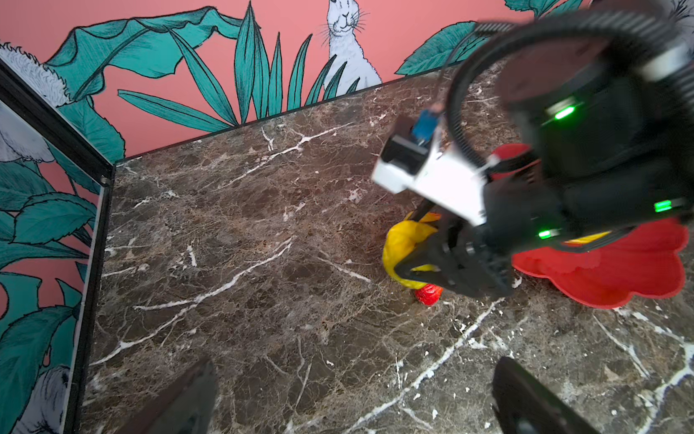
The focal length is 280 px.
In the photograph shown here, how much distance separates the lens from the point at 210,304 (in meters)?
0.389

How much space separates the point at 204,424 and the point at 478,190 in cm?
19.5

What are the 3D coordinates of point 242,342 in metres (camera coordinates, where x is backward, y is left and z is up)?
(-0.360, 0.132, -0.147)

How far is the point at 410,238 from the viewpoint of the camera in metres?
0.282

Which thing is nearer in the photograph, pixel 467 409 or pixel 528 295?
pixel 467 409

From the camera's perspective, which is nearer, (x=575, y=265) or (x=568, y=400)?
(x=568, y=400)

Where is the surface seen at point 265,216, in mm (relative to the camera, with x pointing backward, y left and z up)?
(-457, 130, 1)

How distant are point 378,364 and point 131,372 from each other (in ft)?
0.989

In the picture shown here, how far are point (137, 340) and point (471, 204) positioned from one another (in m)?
0.429

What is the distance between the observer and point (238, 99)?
556mm

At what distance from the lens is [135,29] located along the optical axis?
434mm

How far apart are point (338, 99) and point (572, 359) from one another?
1.833ft

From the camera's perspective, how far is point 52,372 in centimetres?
38.0

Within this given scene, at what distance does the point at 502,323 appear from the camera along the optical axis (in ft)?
1.141

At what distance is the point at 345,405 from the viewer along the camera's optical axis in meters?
0.318

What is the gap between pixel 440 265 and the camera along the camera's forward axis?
22.5 cm

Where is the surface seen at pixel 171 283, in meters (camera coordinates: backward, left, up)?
(-0.410, 0.250, -0.088)

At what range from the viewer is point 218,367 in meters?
0.348

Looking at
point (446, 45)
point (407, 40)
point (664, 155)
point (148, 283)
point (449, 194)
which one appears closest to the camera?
point (664, 155)

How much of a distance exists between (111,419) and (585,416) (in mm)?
521

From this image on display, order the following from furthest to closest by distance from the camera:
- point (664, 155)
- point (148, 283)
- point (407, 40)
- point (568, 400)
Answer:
1. point (407, 40)
2. point (148, 283)
3. point (568, 400)
4. point (664, 155)

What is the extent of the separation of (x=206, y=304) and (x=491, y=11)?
768 millimetres

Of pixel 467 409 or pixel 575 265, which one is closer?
pixel 467 409
